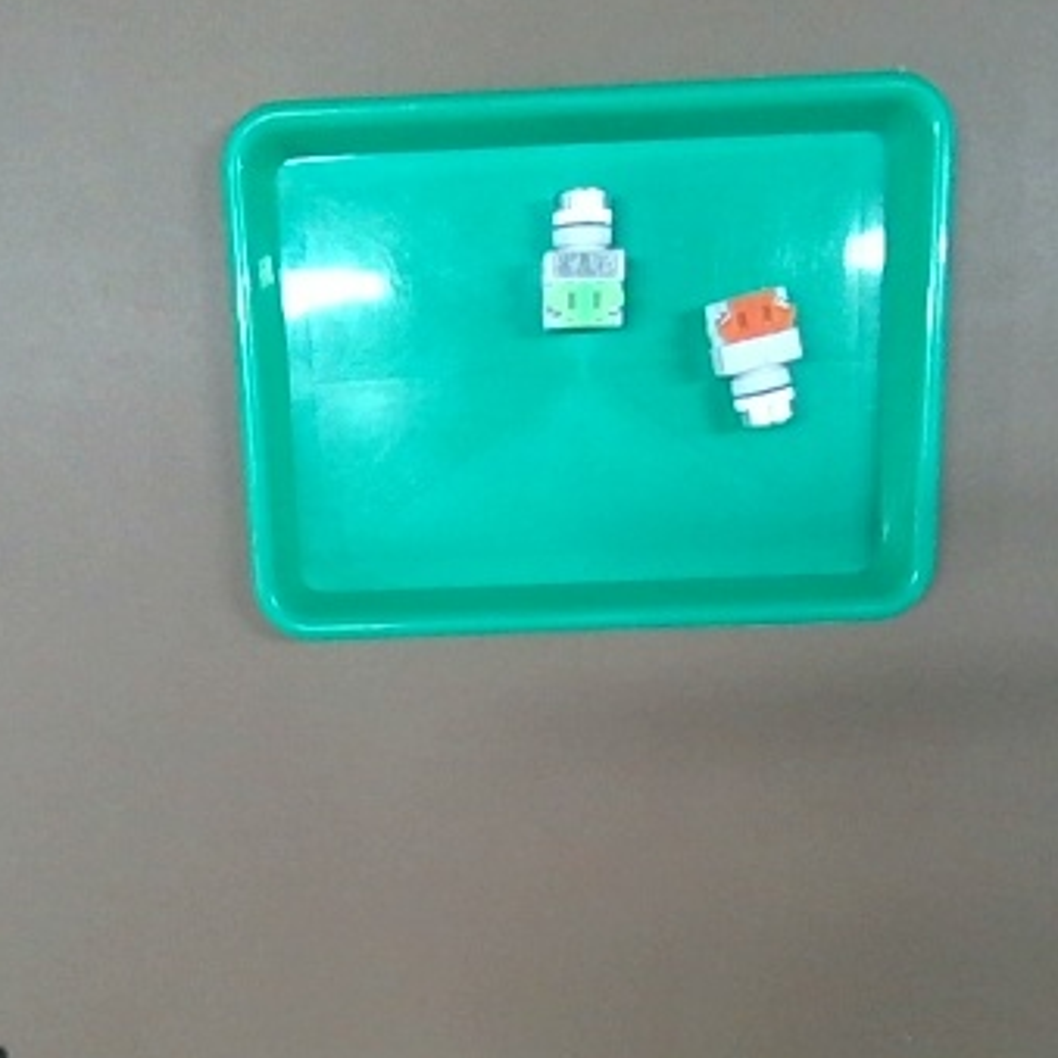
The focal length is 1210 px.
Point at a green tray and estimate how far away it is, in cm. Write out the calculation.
Pixel: (254, 382)
Opposite edges: (242, 376), (947, 342)
Span in pixels = √((947 − 242)² + (376 − 342)²) = 706 px
Real span ≈ 33.7 cm
Depth = focal length × real span / span in pixels = 1210 × 33.7 / 706 = 57.8 cm
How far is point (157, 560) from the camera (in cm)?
62.5
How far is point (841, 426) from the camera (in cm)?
60.3
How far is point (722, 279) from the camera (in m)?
0.589
